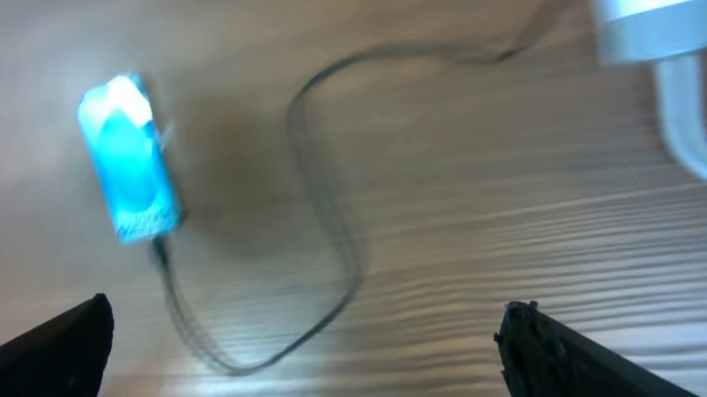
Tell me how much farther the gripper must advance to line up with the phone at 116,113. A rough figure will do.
0.29m from the fingertips.

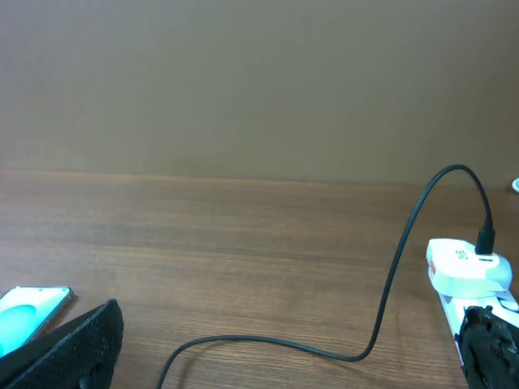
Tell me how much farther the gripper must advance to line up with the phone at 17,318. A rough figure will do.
0.18m from the fingertips.

